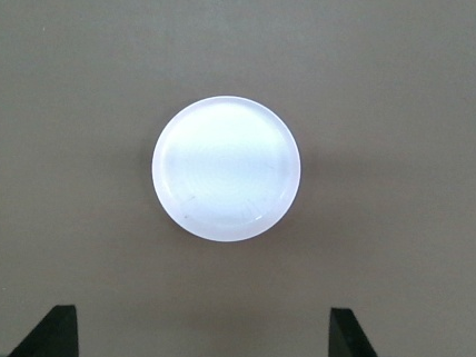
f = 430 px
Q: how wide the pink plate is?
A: 18.5 cm
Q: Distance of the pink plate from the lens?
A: 54.7 cm
